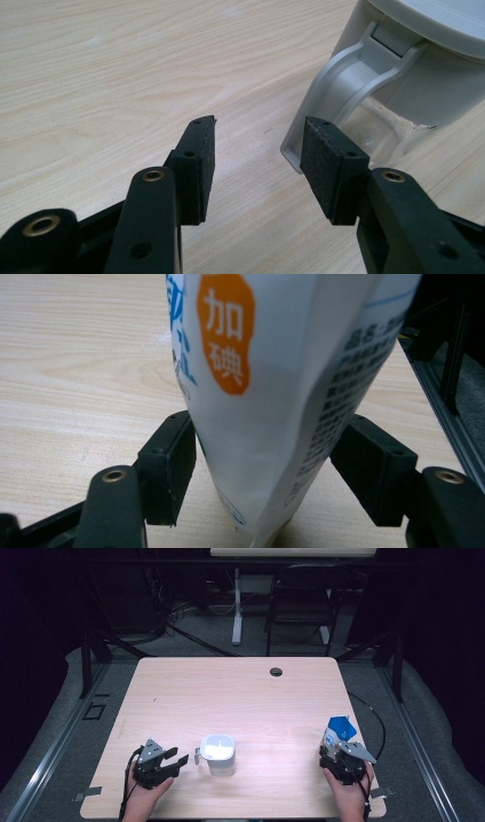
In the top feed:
lens-to-handle near column 336, row 80 distance	111 millimeters
closer one (pixel column 134, row 130, pixel column 285, row 144)	pixel column 285, row 144
pixel column 468, row 147 z distance from camera	205 millimeters
pixel column 98, row 47 depth estimate	234 millimeters
